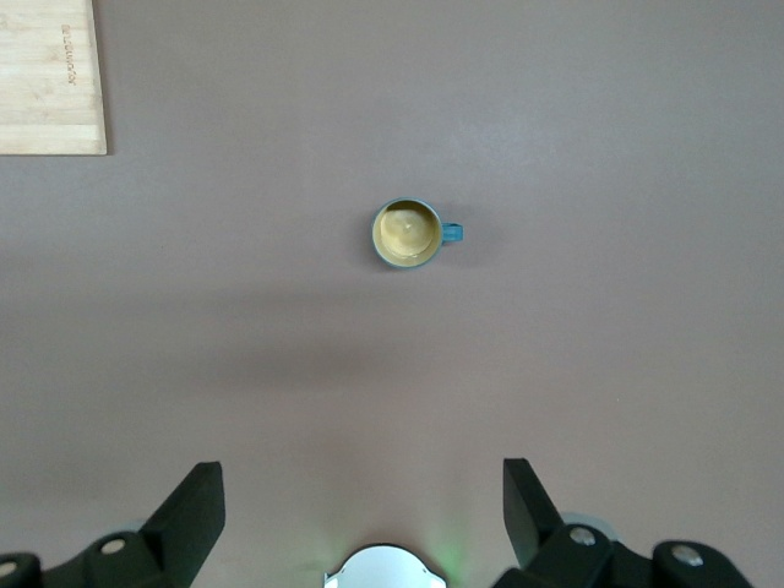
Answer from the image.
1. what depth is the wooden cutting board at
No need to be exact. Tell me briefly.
Roughly 60 cm from the viewpoint.
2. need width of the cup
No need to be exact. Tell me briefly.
Approximately 9 cm.
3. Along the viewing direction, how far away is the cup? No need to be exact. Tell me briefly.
Around 62 cm.
